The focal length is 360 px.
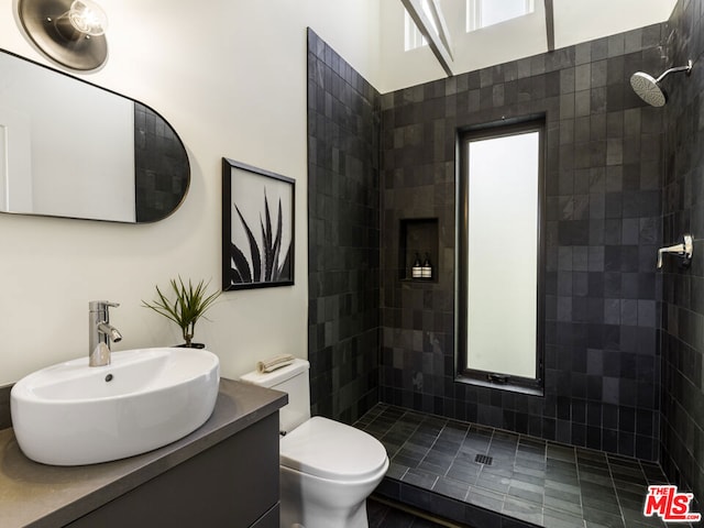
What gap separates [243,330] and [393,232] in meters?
1.52

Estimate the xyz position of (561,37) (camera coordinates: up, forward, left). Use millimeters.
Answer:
(1433, 2256, -1328)

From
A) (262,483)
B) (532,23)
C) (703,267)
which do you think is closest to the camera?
(262,483)

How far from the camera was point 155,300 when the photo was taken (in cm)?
133

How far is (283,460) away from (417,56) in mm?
2823

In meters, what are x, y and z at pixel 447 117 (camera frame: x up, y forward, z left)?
(1.08, 2.61, -0.70)

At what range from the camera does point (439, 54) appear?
224 centimetres

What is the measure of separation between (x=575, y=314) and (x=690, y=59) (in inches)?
55.5

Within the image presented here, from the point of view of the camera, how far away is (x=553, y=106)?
89.8 inches

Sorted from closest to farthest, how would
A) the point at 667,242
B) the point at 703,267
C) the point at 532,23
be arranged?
1. the point at 703,267
2. the point at 667,242
3. the point at 532,23

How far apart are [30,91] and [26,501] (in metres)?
1.03

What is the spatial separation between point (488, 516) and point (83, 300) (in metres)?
1.95

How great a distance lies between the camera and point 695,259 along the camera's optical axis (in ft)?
5.22

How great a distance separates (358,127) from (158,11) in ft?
4.89

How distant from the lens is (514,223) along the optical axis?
254cm

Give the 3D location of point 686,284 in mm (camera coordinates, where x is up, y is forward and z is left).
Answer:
(-97, 1689, -1590)

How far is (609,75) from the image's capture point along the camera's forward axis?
2141 millimetres

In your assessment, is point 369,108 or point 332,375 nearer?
point 332,375

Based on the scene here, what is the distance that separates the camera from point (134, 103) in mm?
1242

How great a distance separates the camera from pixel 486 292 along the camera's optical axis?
263 centimetres

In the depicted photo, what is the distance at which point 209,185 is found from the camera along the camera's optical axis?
1532 mm

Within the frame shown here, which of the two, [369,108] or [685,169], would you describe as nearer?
[685,169]

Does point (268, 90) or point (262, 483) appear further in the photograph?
point (268, 90)
